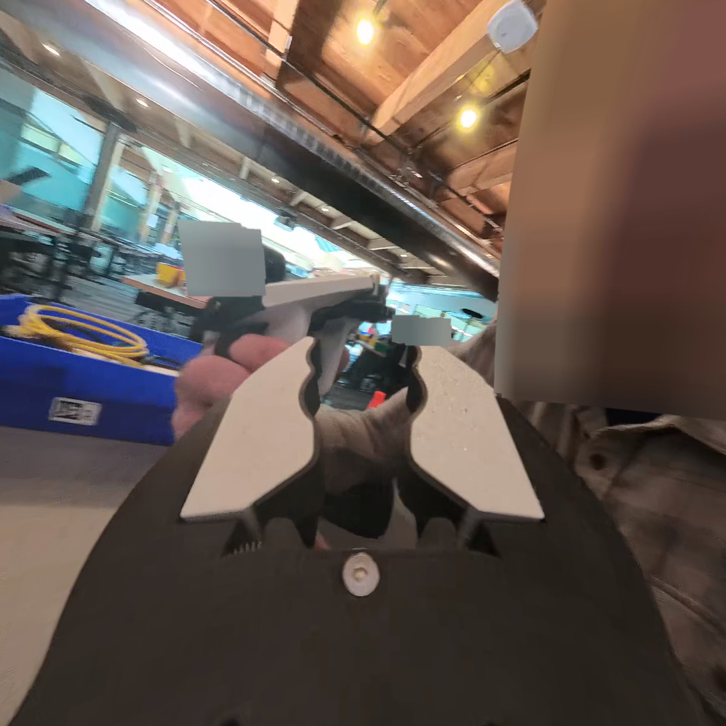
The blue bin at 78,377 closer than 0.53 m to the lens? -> yes
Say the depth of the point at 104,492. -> 0.30 m
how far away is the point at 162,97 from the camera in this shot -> 3.27 m
